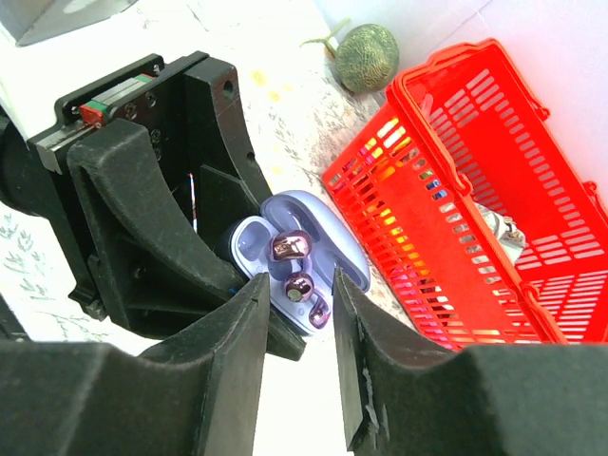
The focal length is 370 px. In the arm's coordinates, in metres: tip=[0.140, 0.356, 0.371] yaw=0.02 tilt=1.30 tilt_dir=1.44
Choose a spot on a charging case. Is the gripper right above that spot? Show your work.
Charging case: pixel (294, 209)
Where the gripper would land: (298, 281)
Offset right in the picture ≈ -0.004 m
Offset up in the picture ≈ 0.029 m
Picture right, in the arm's axes = (cos(yaw), sin(yaw)) = (cos(0.02), sin(0.02)) = (1.000, 0.020)
Picture up, in the arm's axes = (-sin(yaw), cos(yaw)) = (-0.020, 1.000)
Move = offset right * picture right + offset up * picture up = -0.004 * (1.000, 0.020) + 0.029 * (-0.020, 1.000) = (-0.005, 0.029) m
Goal = tip + move = (0.140, 0.356) + (-0.005, 0.029) = (0.135, 0.385) m
Length of the move = sqrt((-0.005)^2 + 0.029^2) = 0.029 m
Lined up (within 0.02 m)? 0.029 >= 0.02, so no
